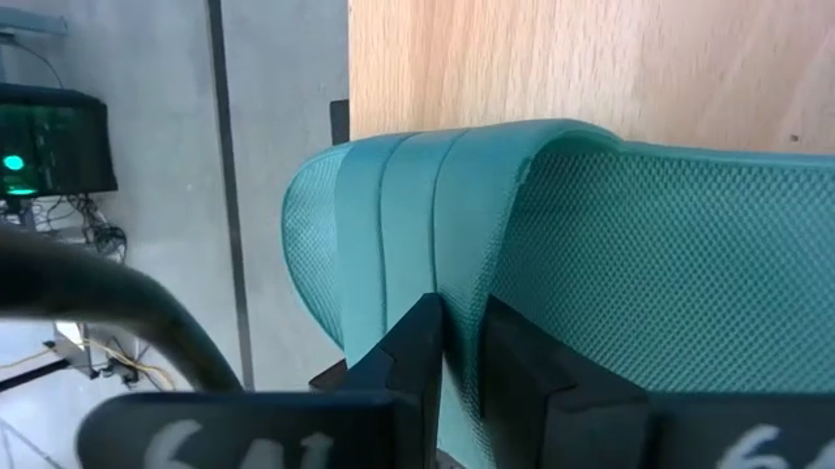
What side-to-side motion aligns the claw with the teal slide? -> Right by 5.2 centimeters
